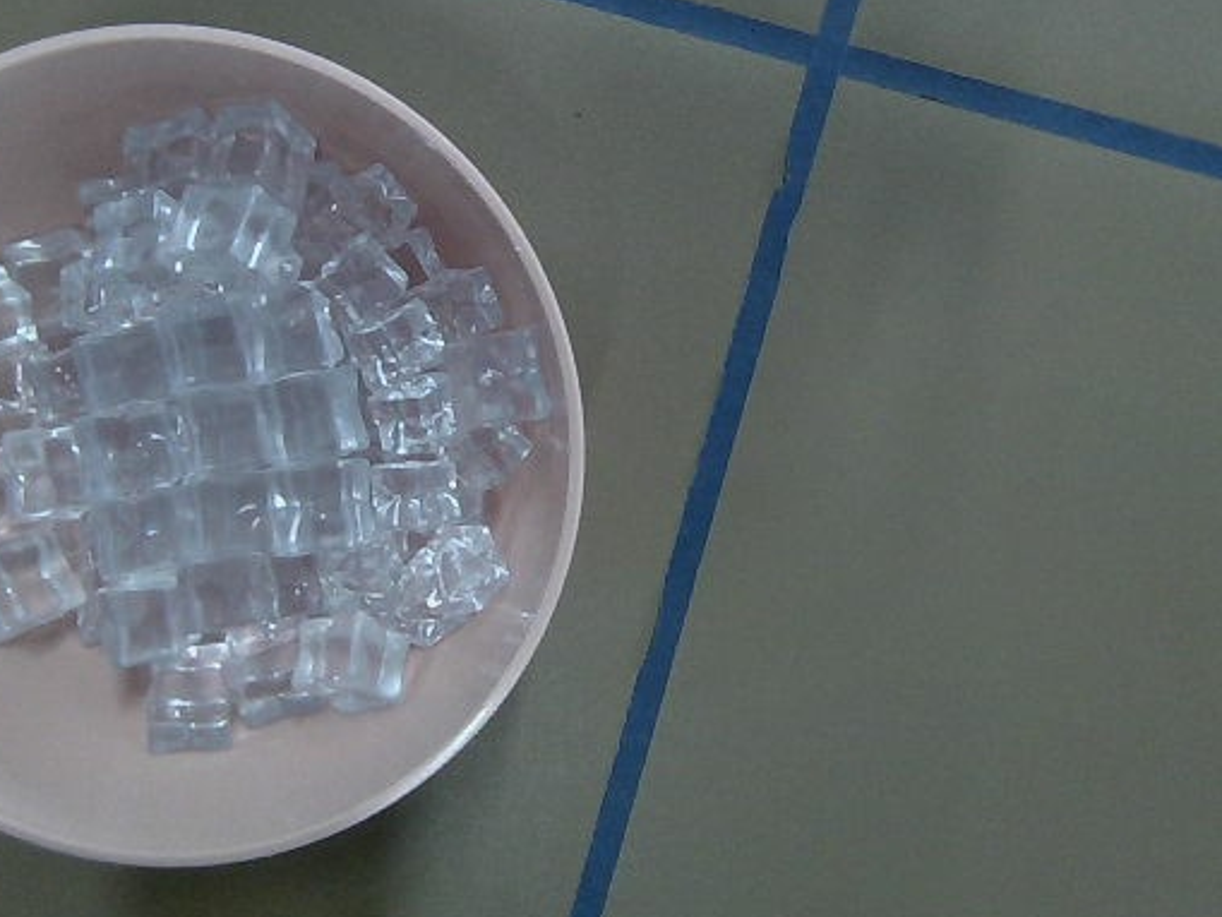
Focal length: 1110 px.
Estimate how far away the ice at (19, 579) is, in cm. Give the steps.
True span ≈ 2.7 cm
Opposite edges: (0, 541), (42, 625)
Apparent span = √((42 - 0)² + (625 - 541)²) = 94 px
Distance = focal length · true span / apparent span = 1110 · 2.7 / 94 = 31.9 cm
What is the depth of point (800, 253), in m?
0.355
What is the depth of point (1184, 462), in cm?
35.8
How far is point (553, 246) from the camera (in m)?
0.356
